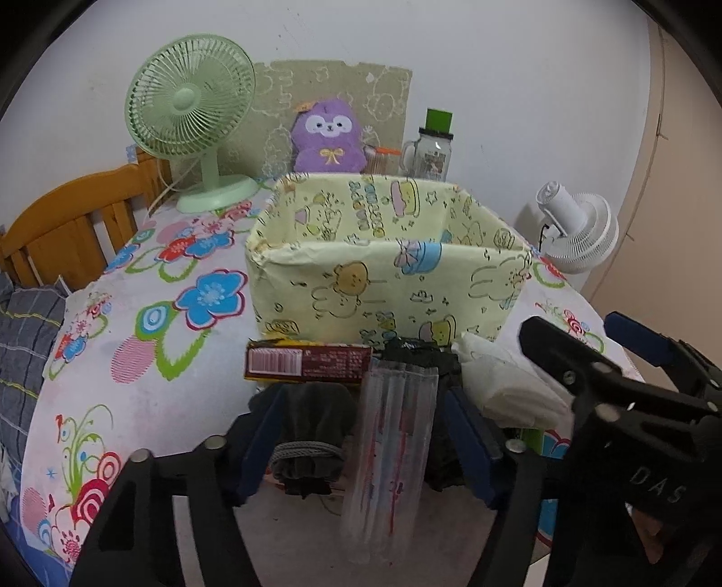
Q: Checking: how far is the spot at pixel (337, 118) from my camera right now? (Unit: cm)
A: 44.6cm, roughly.
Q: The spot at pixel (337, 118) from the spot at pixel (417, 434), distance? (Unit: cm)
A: I get 55.6cm.
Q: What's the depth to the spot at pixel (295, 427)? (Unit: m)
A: That's 0.123m.
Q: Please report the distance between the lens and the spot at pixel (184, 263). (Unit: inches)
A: Close to 11.5in.
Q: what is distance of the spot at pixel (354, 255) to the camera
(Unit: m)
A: It's roughly 0.148m from the lens.
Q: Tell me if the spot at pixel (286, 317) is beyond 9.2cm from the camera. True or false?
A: True
